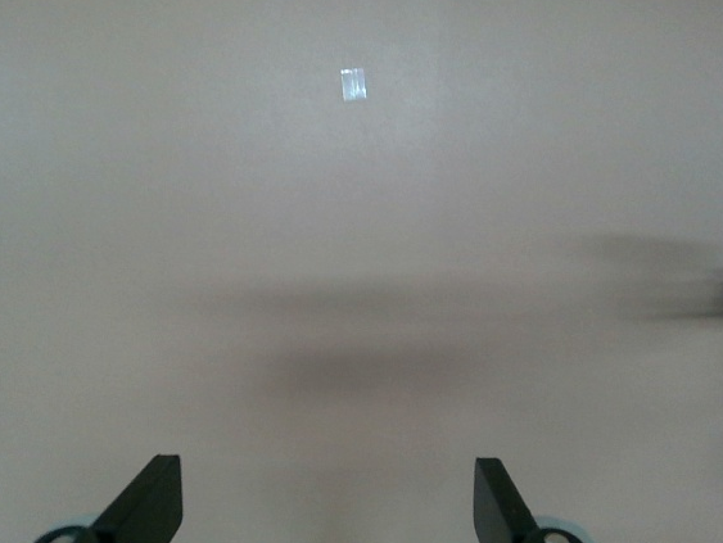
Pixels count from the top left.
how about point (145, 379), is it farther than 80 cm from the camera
No
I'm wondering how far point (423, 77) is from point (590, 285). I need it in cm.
Approximately 29.8 cm
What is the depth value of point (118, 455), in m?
Approximately 0.620 m
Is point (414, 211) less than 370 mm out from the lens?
No
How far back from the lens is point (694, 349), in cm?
Approximately 57.7 cm
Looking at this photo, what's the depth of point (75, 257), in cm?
Approximately 57.1 cm
